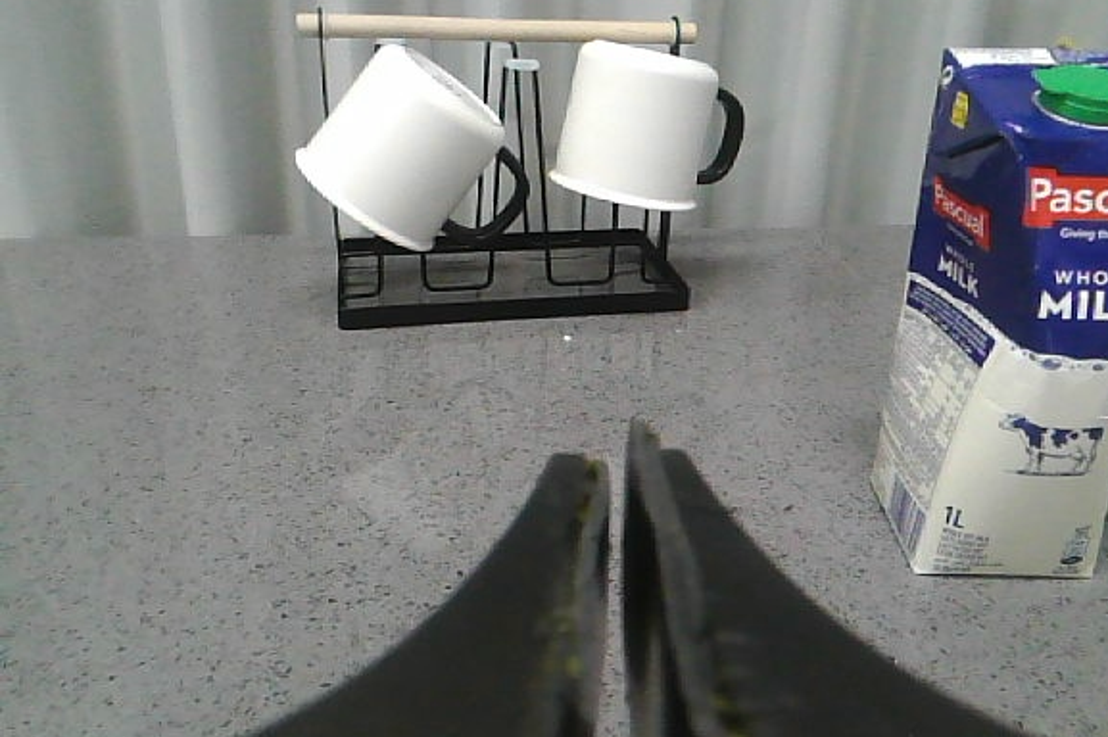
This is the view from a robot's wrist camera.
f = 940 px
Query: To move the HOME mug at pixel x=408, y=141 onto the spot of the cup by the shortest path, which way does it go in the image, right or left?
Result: right
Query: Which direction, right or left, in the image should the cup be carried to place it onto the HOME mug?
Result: left
